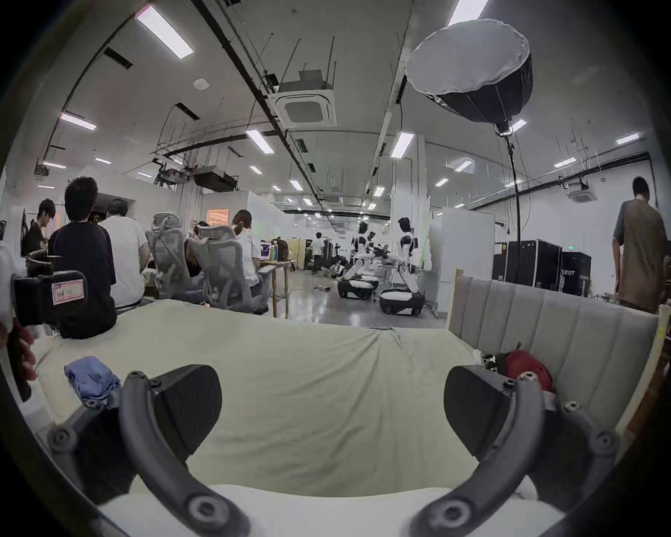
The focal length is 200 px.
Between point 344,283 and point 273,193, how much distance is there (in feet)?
17.09

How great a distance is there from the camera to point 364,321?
2.67m

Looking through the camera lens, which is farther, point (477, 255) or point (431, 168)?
point (431, 168)

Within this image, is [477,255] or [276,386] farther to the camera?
[477,255]

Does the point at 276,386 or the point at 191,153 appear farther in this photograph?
the point at 191,153

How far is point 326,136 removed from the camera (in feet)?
18.06

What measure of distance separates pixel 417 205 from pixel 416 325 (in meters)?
4.20

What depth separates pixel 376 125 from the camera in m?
4.73

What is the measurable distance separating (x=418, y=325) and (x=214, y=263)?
248.4 centimetres

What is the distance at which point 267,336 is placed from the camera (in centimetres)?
87.7

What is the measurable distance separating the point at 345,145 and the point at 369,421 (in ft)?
22.84

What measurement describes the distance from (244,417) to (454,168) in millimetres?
7613

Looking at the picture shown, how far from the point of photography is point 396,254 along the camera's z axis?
309.1cm

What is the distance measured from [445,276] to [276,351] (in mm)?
2935

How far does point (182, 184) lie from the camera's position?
560.3 cm

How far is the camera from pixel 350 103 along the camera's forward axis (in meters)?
3.90

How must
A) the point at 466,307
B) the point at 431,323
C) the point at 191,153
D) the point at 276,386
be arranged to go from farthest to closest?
the point at 191,153, the point at 431,323, the point at 466,307, the point at 276,386

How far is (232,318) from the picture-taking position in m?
1.03

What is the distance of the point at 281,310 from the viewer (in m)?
2.72

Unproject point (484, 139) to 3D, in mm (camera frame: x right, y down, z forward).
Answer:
(4448, -3841, 4012)

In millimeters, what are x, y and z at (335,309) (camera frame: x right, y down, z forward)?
(3, 650, 3133)

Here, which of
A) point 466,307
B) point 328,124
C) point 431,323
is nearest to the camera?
point 466,307

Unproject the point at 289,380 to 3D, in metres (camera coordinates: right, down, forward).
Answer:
(-0.145, 0.356, 0.561)
